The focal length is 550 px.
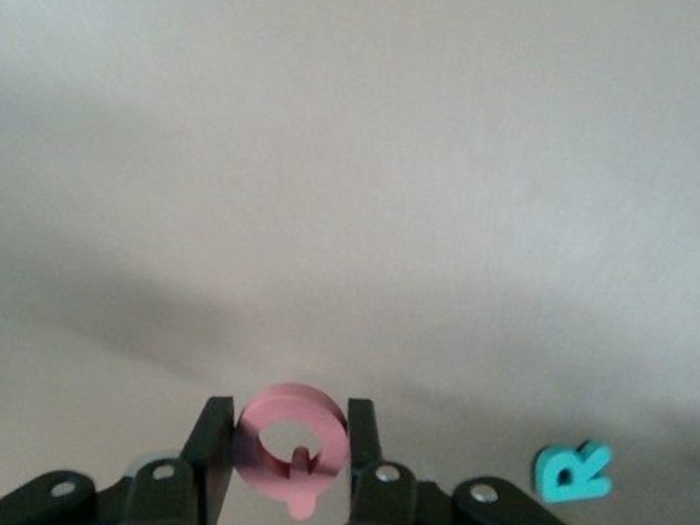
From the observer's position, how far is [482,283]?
25.7 cm

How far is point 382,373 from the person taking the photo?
0.258m

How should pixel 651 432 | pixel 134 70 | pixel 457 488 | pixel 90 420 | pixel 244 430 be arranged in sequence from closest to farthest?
pixel 457 488
pixel 244 430
pixel 134 70
pixel 90 420
pixel 651 432

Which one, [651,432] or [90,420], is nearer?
[90,420]

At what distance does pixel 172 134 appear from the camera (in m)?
0.226

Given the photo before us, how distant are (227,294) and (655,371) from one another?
0.211 metres

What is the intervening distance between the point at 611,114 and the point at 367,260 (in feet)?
0.425

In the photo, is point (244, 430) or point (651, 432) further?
point (651, 432)

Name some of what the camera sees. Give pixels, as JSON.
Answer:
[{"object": "pink ring-shaped letter", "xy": [263, 441]}]

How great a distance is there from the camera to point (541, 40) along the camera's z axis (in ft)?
0.791

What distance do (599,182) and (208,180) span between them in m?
0.177

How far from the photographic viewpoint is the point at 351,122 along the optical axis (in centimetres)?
23.6

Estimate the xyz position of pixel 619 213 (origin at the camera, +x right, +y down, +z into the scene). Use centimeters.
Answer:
(12.5, -2.3, 26.1)

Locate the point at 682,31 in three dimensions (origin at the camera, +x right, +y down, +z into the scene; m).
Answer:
(0.150, -0.104, 0.249)

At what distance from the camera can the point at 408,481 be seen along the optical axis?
0.394ft

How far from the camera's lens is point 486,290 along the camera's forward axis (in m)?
0.258

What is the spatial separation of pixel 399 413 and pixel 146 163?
0.161m

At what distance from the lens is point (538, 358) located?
0.880ft
